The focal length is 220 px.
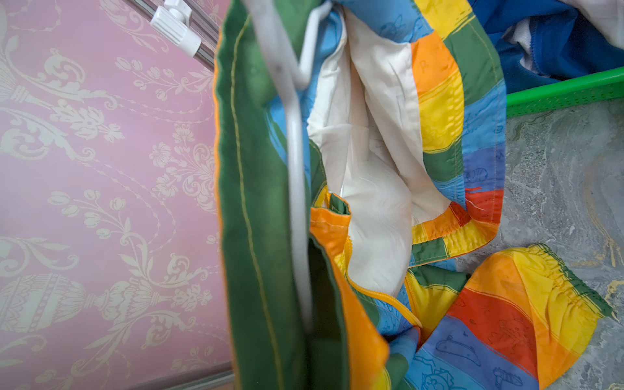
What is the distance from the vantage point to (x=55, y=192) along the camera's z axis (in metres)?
0.360

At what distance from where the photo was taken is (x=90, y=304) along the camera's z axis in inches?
15.29

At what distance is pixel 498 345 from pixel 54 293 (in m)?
0.625

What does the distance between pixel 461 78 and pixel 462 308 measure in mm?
253

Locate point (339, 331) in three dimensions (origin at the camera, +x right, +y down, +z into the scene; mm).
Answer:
(8, 37, 61)

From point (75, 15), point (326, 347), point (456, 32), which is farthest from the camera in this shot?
point (75, 15)

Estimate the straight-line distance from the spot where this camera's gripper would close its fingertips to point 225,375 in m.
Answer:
0.245

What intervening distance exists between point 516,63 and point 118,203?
671 mm

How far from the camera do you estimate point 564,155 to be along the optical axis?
30.9 centimetres

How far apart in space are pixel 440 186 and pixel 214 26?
2.080 ft

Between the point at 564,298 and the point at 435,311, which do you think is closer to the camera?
the point at 564,298

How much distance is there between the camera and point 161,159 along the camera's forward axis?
479 mm

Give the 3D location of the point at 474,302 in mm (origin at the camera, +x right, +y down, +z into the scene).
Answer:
(197, 125, 263)

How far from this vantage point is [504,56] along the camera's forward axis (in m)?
0.287

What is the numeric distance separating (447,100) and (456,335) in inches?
9.65

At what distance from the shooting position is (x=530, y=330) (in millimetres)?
223

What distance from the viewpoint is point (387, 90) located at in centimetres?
14.7

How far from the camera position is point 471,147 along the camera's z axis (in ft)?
0.538

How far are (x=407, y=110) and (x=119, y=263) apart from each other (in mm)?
542

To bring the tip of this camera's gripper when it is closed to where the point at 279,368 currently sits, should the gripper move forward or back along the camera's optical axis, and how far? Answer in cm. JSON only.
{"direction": "back", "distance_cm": 3.7}

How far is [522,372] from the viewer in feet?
0.687

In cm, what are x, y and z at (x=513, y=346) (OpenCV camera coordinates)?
(20.6, 14.7, 22.1)

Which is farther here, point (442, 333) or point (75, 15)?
point (75, 15)

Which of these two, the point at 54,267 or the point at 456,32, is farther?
the point at 54,267

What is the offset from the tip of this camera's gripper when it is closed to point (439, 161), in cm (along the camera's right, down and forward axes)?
(10.3, -7.3, 7.8)

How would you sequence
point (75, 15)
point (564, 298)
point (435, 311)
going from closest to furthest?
point (564, 298) < point (435, 311) < point (75, 15)

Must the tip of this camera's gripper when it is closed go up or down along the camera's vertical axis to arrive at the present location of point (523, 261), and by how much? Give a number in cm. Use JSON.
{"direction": "down", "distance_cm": 2.6}
